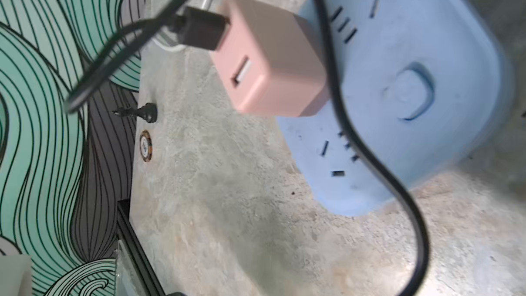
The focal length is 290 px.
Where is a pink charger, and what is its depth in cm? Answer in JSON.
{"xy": [266, 59], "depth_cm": 10.1}
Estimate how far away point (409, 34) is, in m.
0.108
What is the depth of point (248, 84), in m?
0.106
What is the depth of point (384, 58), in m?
0.115
